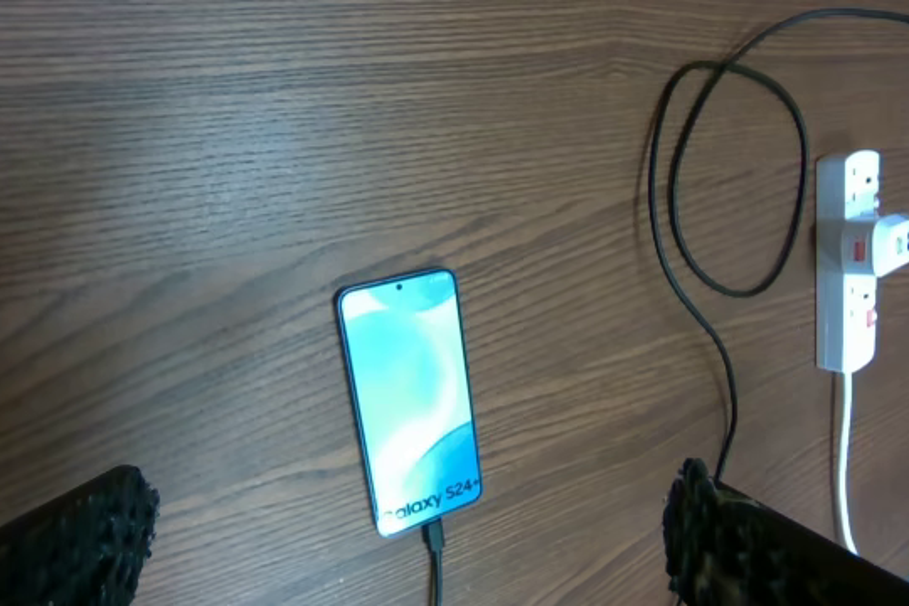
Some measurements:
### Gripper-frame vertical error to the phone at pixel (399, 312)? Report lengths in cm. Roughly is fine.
Down: 7 centimeters.

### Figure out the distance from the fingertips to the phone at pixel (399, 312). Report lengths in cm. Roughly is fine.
Around 22 centimeters.

